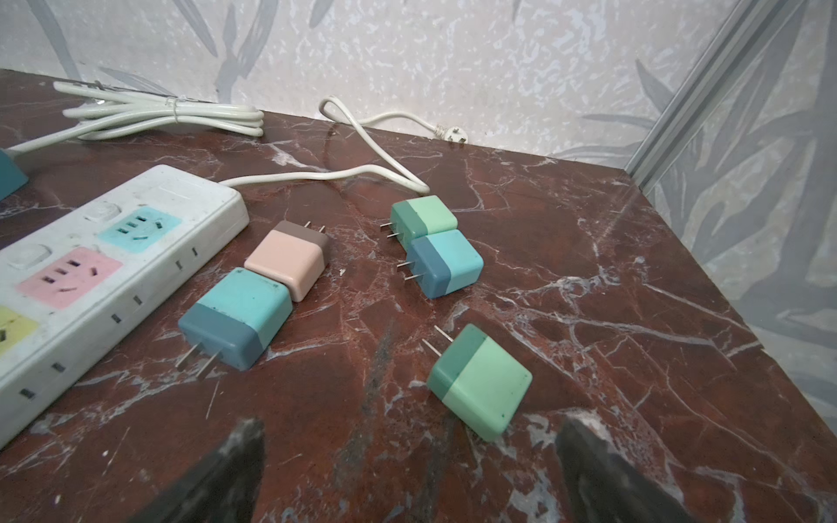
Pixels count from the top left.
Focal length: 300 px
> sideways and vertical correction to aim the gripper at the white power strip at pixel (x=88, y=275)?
left by 17.6 centimetres and up by 0.8 centimetres
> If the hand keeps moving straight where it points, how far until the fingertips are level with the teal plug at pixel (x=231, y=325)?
6.9 centimetres
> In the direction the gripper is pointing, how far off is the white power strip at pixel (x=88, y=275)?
8.5 centimetres
